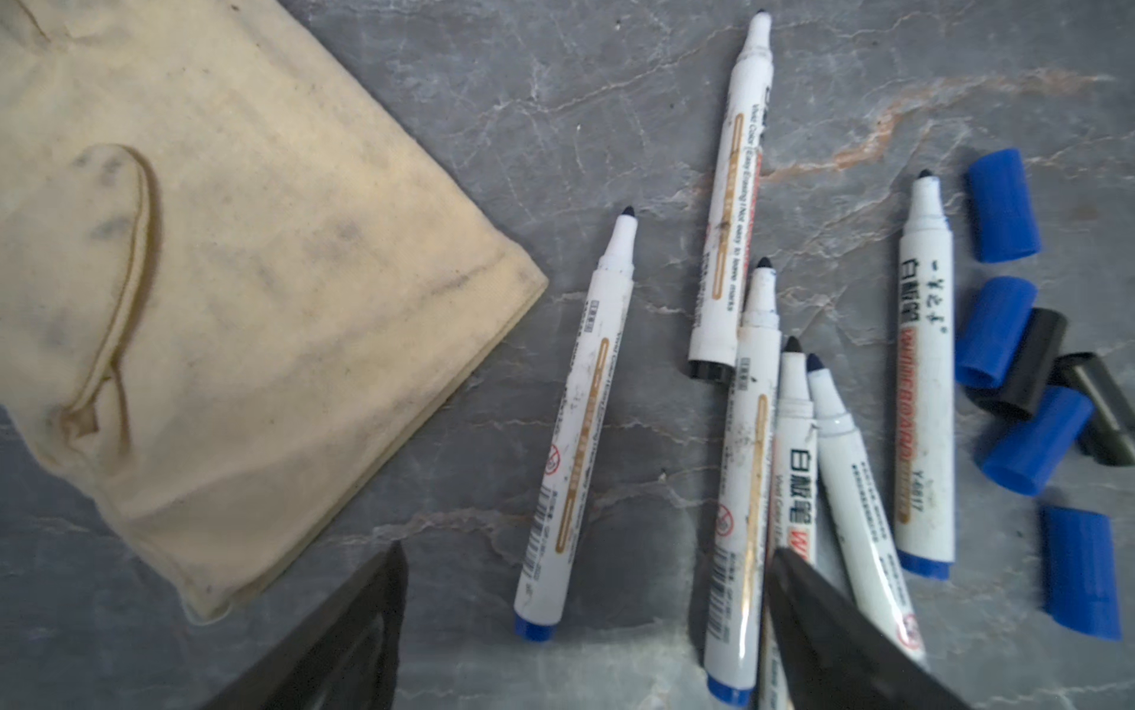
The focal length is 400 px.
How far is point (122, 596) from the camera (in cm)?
11.9
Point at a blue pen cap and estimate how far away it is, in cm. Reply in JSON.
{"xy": [1002, 309], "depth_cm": 13.1}
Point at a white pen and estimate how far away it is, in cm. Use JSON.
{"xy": [541, 590], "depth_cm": 12.0}
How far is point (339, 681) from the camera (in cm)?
6.6
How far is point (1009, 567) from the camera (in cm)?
13.4
